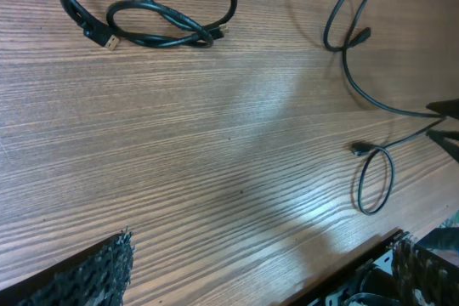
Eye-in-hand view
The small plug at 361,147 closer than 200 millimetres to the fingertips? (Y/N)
N
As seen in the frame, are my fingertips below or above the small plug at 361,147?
below
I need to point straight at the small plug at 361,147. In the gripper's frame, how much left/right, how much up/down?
right: 155 millimetres, down: 117 millimetres
